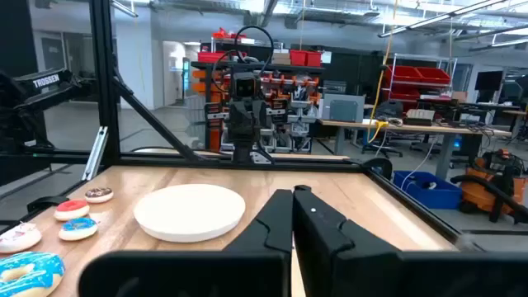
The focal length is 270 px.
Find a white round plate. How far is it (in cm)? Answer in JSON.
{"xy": [186, 213], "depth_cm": 47.5}
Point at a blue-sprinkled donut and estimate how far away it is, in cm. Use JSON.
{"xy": [39, 266], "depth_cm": 30.2}
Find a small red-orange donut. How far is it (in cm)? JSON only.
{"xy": [72, 209], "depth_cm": 44.7}
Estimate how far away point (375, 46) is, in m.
4.557
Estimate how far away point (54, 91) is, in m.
0.813
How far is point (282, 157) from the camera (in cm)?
84.9
